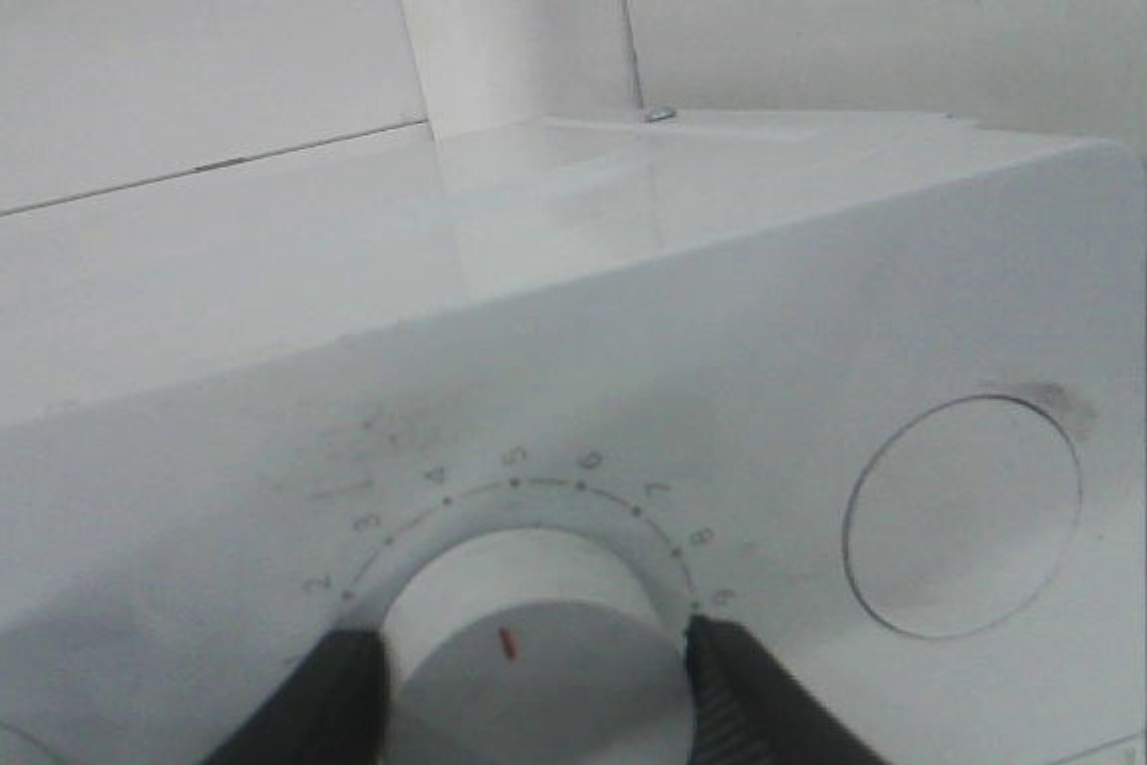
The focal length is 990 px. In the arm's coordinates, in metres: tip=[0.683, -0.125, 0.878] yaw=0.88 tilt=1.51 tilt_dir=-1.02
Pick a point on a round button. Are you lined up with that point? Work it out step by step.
Round button: at (964, 514)
Where the gripper would land if lowered vertically: (528, 697)
Gap right in the picture ~ -0.010 m, after correcting for the viewing angle (in raw pixels, the point is right of the landing spot)
Gap up in the picture ~ -0.012 m, after correcting for the viewing angle (in raw pixels, the point is above the landing spot)
Picture right, in the arm's axes = (cos(yaw), sin(yaw)) = (cos(0.88), sin(0.88)) = (0.637, 0.771)
Picture up, in the arm's axes = (-sin(yaw), cos(yaw)) = (-0.771, 0.637)
Move = gap right * picture right + gap up * picture up = -0.010 * (0.637, 0.771) + (-0.012) * (-0.771, 0.637) = (0.003, -0.015) m
Goal = tip + move = (0.683, -0.125) + (0.003, -0.015) = (0.686, -0.140) m
Distance to move = sqrt(0.003**2 + (-0.015)**2) = 0.015 m
Lined up (within 0.02 m)? 0.015 < 0.02, so yes
